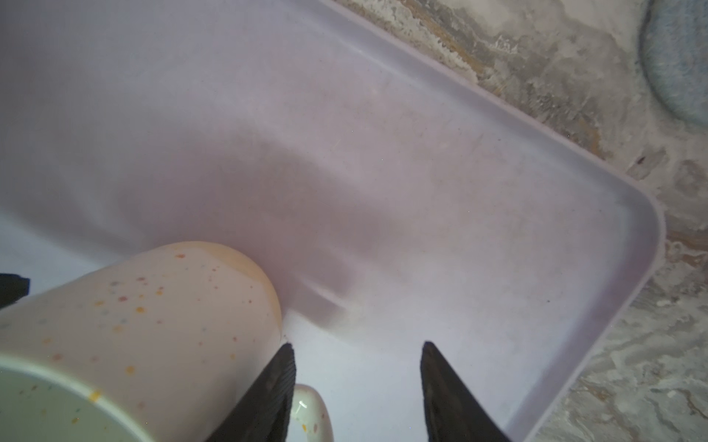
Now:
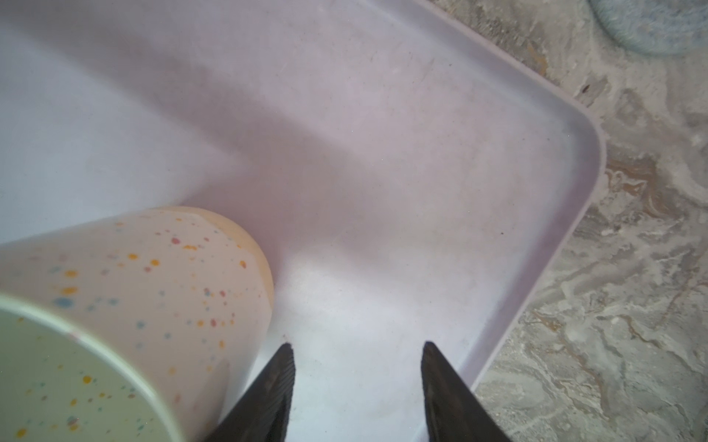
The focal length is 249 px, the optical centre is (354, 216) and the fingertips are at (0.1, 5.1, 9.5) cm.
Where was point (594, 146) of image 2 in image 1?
[652, 222]
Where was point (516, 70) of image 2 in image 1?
[566, 148]
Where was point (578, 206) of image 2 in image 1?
[634, 280]
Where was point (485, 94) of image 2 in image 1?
[534, 167]
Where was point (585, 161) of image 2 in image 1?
[641, 234]
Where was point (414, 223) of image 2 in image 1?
[455, 287]
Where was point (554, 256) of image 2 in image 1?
[607, 329]
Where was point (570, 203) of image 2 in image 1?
[624, 275]
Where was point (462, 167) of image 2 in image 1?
[507, 235]
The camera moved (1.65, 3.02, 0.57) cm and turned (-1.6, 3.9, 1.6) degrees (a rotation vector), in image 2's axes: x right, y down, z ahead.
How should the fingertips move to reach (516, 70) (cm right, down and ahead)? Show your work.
In image 1: (566, 148)
Lens distortion: small
Corrected for the turn = (566, 148) rotated by (1.6, -3.9, -1.6) degrees = (538, 139)
Parallax in y = 139 - 70 = 69 px
Pixels from centre = 139 - 216 = -77 px
Depth = (focal length * move down - pixels from centre * move ahead) / parallax = (249 * 3.02 - (-77) * 0.57) / 69 = (751.98 - (-43.89)) / 69 = 795.87 / 69 = 11.5 cm
Right of the camera ~ 7.5 cm
Down from the camera ~ -6.3 cm
From the fingertips = (right, down, depth) - fingertips = (7.5, -6.3, 11.5) - (0.1, 5.1, 9.5) = (7.4, -11.4, 2.0) cm
If I closed now, would that point be between the fingertips? no
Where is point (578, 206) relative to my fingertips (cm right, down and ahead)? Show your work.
In image 1: (634, 280)
Lens distortion: small, but non-square pixels can throw off triangulation
Depth ~ 14.1 cm
Right of the camera = (x - centre x) * depth / focal length = (578 - 354) * 14.1 / 249 = 12.7 cm
Down from the camera = (y - centre y) * depth / focal length = (206 - 216) * 14.1 / 249 = -0.6 cm
From the fingertips = (right, down, depth) - fingertips = (12.7, -0.6, 14.1) - (0.1, 5.1, 9.5) = (12.6, -5.7, 4.6) cm
If I closed now, would that point be between the fingertips? no
